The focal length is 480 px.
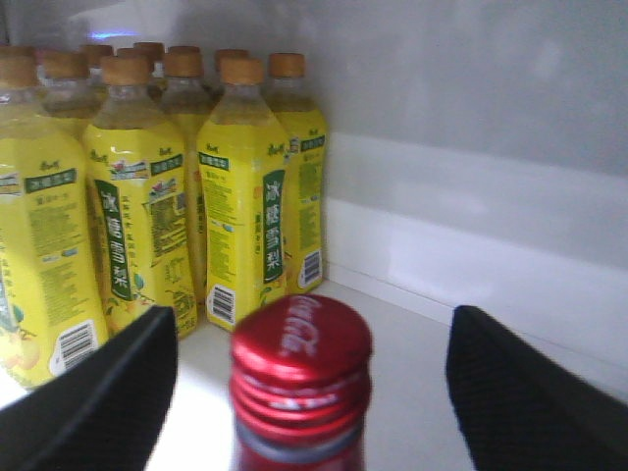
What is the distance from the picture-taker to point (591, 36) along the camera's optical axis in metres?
0.30

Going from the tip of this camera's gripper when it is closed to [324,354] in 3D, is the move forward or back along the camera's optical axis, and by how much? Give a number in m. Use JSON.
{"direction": "back", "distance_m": 0.035}

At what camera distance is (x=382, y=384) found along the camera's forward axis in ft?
1.16

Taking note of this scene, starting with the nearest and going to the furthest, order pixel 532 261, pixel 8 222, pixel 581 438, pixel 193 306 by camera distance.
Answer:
pixel 581 438 → pixel 8 222 → pixel 532 261 → pixel 193 306

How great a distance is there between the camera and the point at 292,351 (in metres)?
0.09

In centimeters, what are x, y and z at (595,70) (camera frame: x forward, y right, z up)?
(30.8, 17.8, 9.4)

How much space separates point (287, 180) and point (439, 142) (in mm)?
126

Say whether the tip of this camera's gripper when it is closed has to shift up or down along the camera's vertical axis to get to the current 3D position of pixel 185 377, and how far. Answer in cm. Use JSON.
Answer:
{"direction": "down", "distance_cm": 8.7}

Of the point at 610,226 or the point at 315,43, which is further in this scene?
the point at 315,43

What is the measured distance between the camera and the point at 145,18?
55.2 cm

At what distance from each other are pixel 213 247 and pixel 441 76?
0.22m

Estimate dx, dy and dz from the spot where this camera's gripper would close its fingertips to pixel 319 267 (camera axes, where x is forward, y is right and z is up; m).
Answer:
(0.353, 0.006, -0.018)

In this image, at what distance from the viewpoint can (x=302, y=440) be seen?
0.09 meters

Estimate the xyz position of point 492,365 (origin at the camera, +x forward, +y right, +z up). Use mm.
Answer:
(95, 35, -29)

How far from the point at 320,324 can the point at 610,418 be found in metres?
0.05

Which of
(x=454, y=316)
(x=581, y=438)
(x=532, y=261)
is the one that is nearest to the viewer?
(x=581, y=438)

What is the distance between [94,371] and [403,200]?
14.03 inches

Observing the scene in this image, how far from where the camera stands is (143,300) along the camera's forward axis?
0.36 m

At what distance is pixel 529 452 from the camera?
8.1cm

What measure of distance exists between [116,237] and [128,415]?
0.28m

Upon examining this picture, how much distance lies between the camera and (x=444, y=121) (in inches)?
14.84

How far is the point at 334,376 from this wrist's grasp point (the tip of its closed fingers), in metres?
0.04

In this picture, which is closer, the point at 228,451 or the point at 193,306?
the point at 228,451

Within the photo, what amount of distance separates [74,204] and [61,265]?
0.135ft

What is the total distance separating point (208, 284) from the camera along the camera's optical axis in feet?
1.33

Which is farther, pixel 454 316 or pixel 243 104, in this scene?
pixel 243 104

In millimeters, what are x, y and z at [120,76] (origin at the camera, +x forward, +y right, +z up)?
(321, -127, 94)
